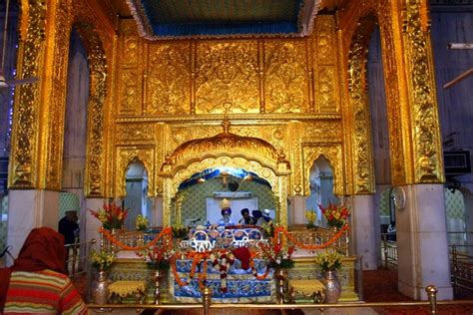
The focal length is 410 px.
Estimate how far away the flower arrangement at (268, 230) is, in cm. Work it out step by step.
Edge pixels: (267, 221), (267, 238)
Physical size ≈ 31.5 cm
Size in the image = 238 − 221 = 17 px
Distance from the camera = focal length × physical size / size in the image = 410 × 31.5 / 17 = 759.7 cm
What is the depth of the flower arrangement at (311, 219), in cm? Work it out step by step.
Edge pixels: (310, 209), (312, 228)
Physical size ≈ 37.5 cm
Size in the image = √((312 − 310)² + (228 − 209)²) = 19 px
Distance from the camera = focal length × physical size / size in the image = 410 × 37.5 / 19 = 809.2 cm
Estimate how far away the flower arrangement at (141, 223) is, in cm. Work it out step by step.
Edge pixels: (141, 214), (141, 230)
Physical size ≈ 33.2 cm
Size in the image = 230 − 214 = 16 px
Distance from the camera = focal length × physical size / size in the image = 410 × 33.2 / 16 = 850.8 cm
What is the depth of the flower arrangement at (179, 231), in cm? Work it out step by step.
Edge pixels: (171, 232), (188, 232)
Physical size ≈ 31.3 cm
Size in the image = 188 − 171 = 17 px
Distance from the camera = focal length × physical size / size in the image = 410 × 31.3 / 17 = 754.9 cm
